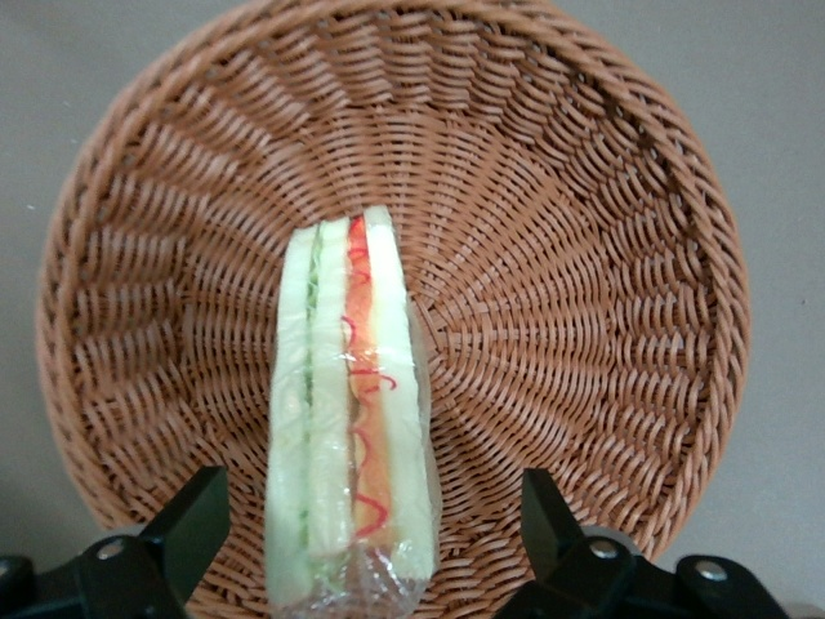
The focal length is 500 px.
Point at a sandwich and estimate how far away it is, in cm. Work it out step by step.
Pixel: (347, 413)
Opposite edges: (270, 412), (429, 412)
Apparent span = 429 − 270 = 159 px
Actual span ≈ 5.4 cm
Depth = focal length × actual span ÷ apparent span = 500 × 5.4 ÷ 159 = 17.0 cm
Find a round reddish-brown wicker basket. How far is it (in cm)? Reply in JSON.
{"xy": [582, 259], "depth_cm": 24.6}
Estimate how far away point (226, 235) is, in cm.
23.7
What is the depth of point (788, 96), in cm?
25.9
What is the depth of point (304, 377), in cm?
16.3
